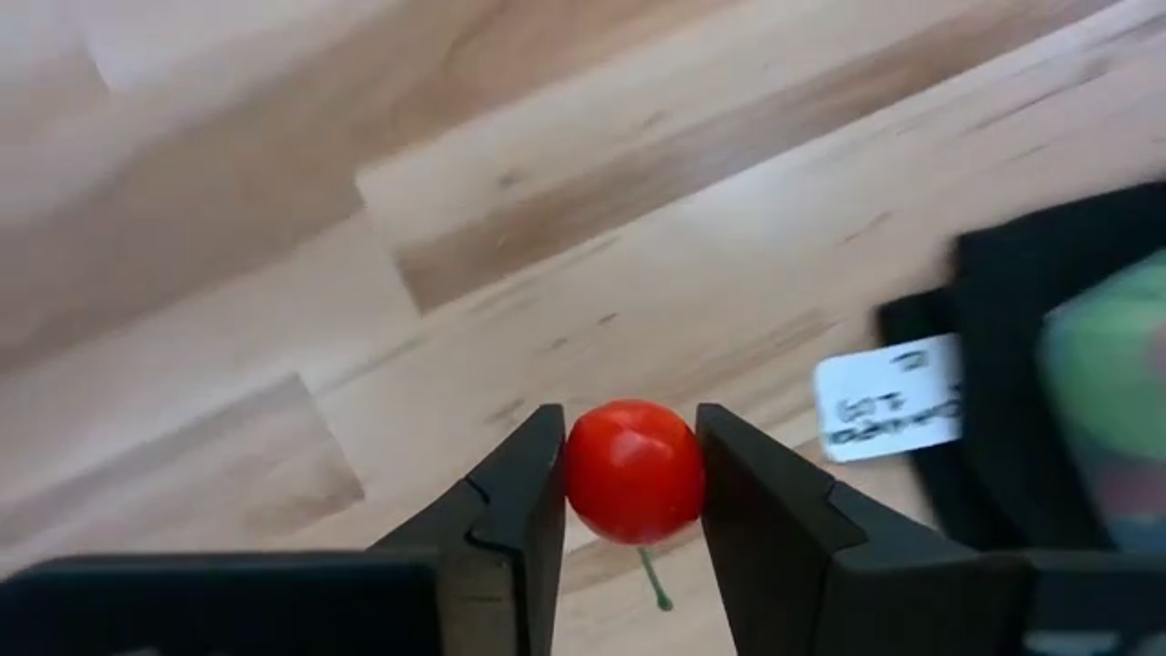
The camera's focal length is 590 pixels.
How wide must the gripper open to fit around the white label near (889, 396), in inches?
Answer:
1.8 in
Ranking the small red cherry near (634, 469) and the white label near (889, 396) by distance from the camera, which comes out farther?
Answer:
The white label
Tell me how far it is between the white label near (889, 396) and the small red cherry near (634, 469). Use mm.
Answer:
131 mm
